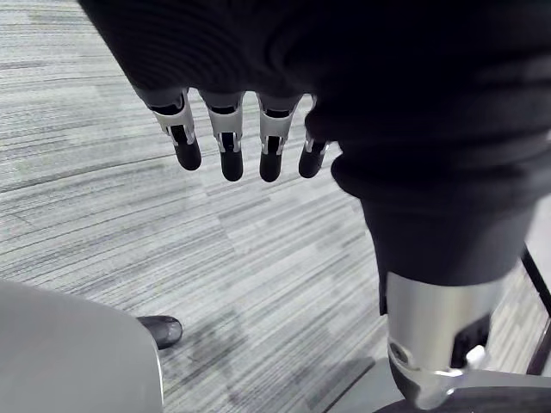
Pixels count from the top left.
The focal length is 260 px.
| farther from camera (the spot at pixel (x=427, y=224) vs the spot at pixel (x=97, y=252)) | spot at pixel (x=97, y=252) |
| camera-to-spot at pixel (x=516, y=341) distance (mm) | 1237 |
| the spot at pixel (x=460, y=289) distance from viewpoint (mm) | 76 |
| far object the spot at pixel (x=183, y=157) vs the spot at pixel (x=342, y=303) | spot at pixel (x=342, y=303) |
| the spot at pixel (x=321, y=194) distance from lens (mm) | 905 |
